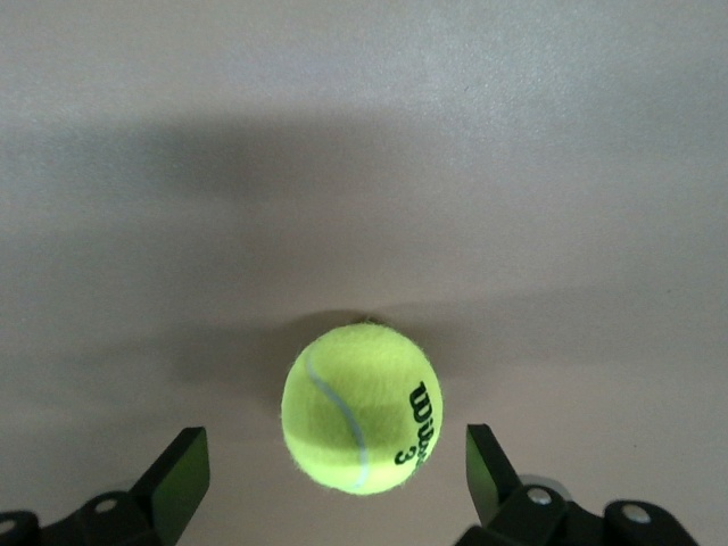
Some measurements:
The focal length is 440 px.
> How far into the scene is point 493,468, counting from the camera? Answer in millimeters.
roughly 120 millimeters
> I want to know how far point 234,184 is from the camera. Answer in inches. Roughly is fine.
roughly 7 inches
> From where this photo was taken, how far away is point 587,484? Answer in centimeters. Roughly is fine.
roughly 24 centimeters
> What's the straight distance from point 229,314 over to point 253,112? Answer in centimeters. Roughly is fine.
roughly 9 centimeters
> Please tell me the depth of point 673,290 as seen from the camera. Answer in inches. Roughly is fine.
roughly 8 inches
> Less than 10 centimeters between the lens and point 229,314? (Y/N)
N
